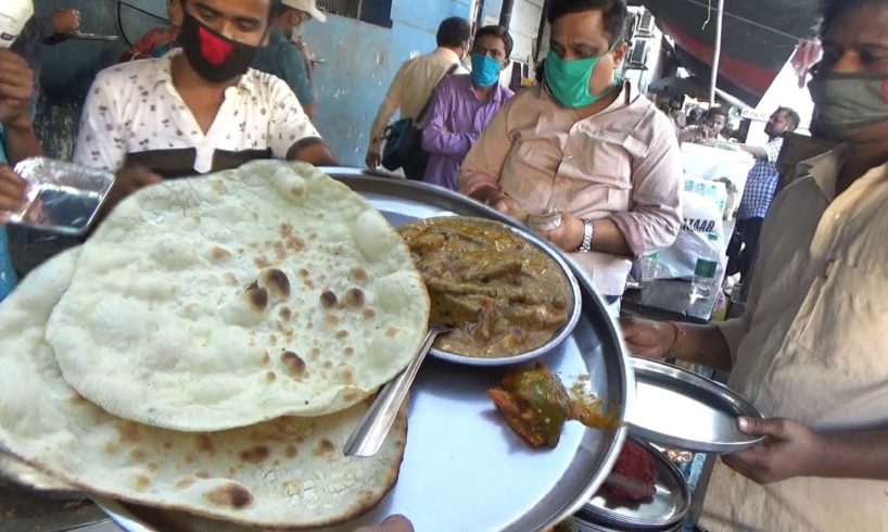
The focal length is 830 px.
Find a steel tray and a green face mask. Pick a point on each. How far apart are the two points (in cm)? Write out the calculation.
Steel tray: at (687, 410), depth ≈ 135.2 cm
Green face mask: at (572, 79), depth ≈ 181.2 cm
Gap in the image plane ≈ 65.6 cm
Depth gap = 181.2 - 135.2 = 46.0 cm
Distance = √(gap in the image plane² + depth gap²) = √(65.6² + 46.0²) = 80.1 cm
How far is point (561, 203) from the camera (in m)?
1.854
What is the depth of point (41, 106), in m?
1.120
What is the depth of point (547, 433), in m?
1.093
